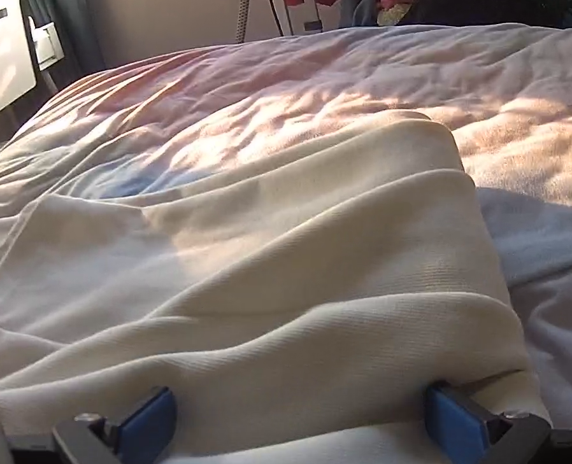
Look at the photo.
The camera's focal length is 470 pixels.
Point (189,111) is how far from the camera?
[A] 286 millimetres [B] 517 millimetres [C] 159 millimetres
[B]

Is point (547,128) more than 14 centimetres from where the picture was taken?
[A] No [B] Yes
[B]

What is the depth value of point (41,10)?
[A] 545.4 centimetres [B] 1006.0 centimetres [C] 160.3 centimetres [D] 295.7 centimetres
[C]

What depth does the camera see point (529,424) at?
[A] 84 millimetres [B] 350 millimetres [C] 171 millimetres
[A]

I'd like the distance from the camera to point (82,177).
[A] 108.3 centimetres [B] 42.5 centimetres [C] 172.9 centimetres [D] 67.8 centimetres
[B]

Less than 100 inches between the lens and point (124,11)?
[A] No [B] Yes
[B]

